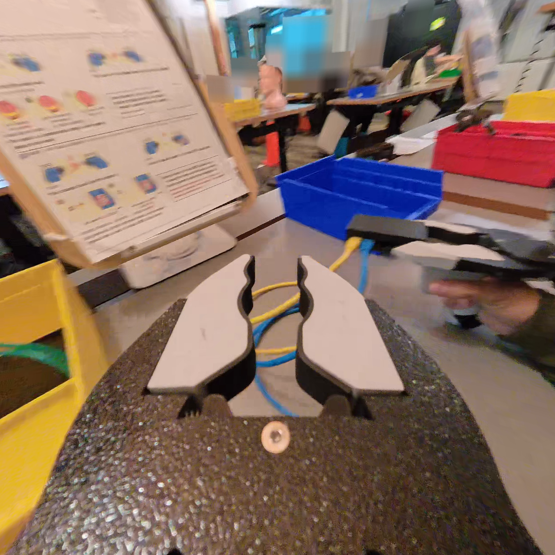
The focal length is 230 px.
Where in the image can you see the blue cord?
(364, 264)

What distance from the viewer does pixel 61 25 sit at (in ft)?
1.024

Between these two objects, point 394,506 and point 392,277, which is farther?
point 392,277

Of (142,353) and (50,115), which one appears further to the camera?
(50,115)

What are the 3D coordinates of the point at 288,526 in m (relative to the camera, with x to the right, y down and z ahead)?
(0.002, 0.041, 0.038)

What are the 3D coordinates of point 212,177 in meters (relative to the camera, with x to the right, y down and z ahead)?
(-0.117, -0.180, 0.418)

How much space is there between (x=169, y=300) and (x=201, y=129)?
0.996 ft

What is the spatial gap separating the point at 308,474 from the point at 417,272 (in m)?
0.423

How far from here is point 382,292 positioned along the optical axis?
0.369 m

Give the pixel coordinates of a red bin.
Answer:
[495, 150]

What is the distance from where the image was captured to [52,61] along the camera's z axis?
0.999ft

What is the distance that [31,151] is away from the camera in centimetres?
29.0

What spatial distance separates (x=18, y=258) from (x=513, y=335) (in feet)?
3.290

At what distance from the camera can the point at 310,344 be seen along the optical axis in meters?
0.075

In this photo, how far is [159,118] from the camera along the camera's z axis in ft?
1.217

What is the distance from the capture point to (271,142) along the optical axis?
326.4cm

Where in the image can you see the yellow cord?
(345, 258)

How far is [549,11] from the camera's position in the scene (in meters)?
1.623

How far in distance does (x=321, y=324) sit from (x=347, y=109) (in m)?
3.792

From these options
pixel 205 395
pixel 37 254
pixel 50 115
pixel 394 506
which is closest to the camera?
pixel 394 506
